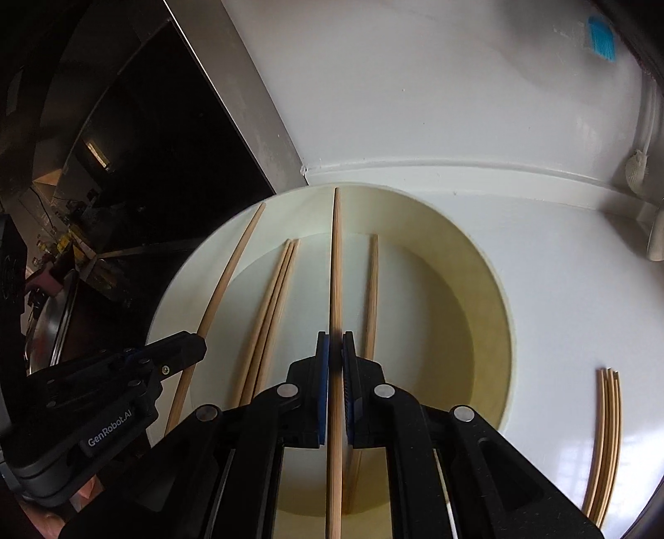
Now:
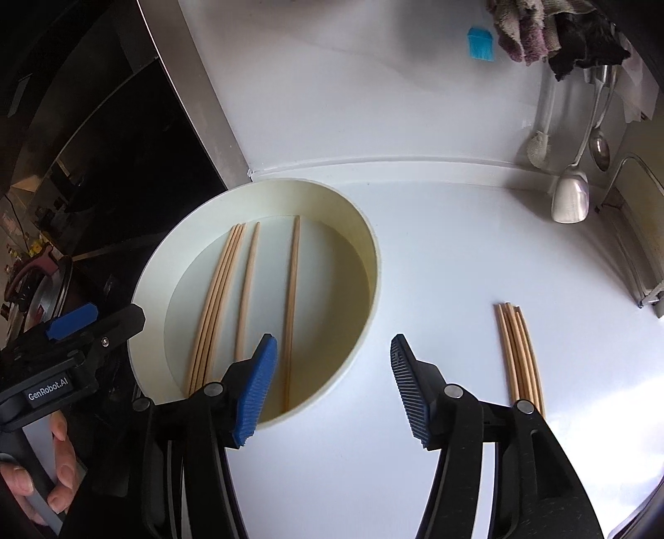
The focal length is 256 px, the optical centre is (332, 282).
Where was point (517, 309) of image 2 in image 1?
[616, 376]
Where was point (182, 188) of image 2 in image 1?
[216, 188]
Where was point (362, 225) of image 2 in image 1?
[478, 270]
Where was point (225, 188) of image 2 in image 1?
[272, 189]
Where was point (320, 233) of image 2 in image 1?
[403, 262]
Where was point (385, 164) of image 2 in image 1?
[476, 171]
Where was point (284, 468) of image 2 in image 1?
out of view
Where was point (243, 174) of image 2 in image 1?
[295, 172]
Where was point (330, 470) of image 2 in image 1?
out of view
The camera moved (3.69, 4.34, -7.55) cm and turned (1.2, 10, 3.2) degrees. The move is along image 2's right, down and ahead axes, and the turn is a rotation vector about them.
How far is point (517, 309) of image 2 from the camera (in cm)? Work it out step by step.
Same point in image 1: (616, 376)
Lens distortion: too large to triangulate
Depth: about 23.1 cm
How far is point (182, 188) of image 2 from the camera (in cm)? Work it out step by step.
Same point in image 1: (216, 188)
Lens distortion: too large to triangulate
Depth: about 31.8 cm
